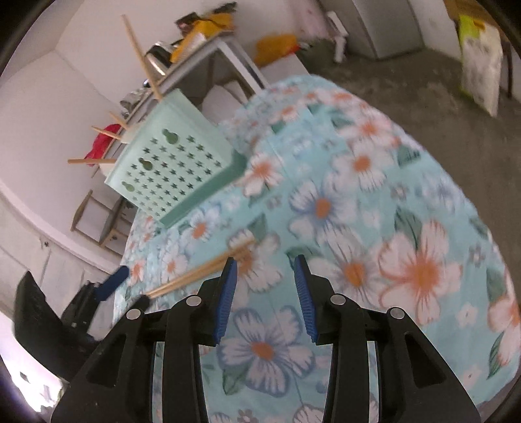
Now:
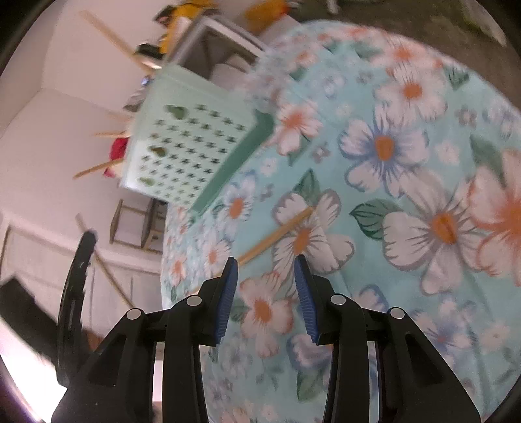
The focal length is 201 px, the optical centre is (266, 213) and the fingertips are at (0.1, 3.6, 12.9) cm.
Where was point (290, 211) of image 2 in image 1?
[241, 242]
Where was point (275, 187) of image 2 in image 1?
[233, 221]
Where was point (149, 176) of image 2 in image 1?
[131, 183]
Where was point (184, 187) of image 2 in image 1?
[158, 201]
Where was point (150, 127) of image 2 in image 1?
[145, 142]
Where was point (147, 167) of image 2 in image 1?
[132, 174]
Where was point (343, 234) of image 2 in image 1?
[276, 266]
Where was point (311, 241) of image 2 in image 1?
[252, 267]
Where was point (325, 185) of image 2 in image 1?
[271, 228]
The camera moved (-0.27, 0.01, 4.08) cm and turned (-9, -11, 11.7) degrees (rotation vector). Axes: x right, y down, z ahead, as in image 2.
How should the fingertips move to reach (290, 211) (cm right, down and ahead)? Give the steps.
Match in image 1: (241, 242)
Lens distortion: small
Without the rotation = (241, 242) rotated by (9, 11, -11.7) degrees = (283, 211)
Disparity in x = 283 - 290 = -7 px, too small to triangulate
Depth: about 14.6 cm
Right of the camera = (x - centre x) * depth / focal length = (290 - 266) * 14.6 / 201 = 1.7 cm
Down from the camera = (y - centre y) * depth / focal length = (211 - 213) * 14.6 / 201 = -0.1 cm
Offset = (right, down, depth) - fingertips = (1.7, -0.1, 14.6) - (0.1, 3.6, 12.9) = (1.6, -3.7, 1.7) cm
Between the fingers? no
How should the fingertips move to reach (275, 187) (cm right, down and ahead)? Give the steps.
Match in image 1: (233, 221)
Lens distortion: small
Without the rotation = (233, 221) rotated by (9, 11, -11.7) degrees = (271, 192)
Disparity in y = 192 - 187 = 5 px, too small to triangulate
Depth: about 16.5 cm
Right of the camera = (x - centre x) * depth / focal length = (275 - 266) * 16.5 / 201 = 0.7 cm
Down from the camera = (y - centre y) * depth / focal length = (187 - 213) * 16.5 / 201 = -2.1 cm
Offset = (right, down, depth) - fingertips = (0.7, -2.1, 16.5) - (0.1, 3.6, 12.9) = (0.6, -5.7, 3.6) cm
Between the fingers? no
